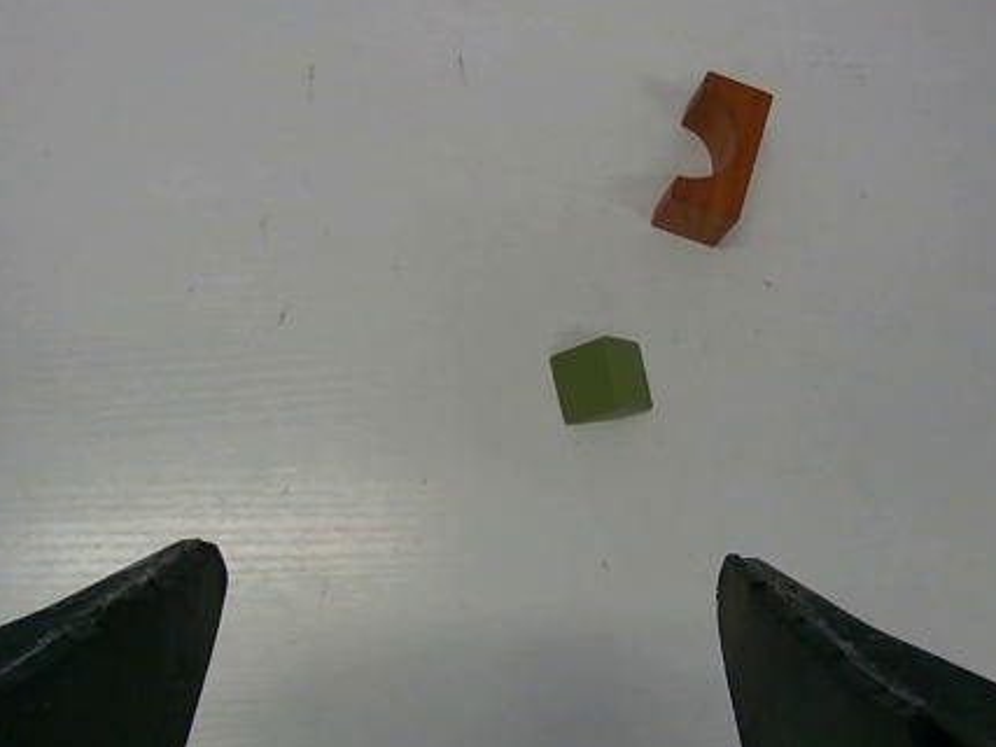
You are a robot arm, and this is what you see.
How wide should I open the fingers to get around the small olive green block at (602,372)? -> 4cm
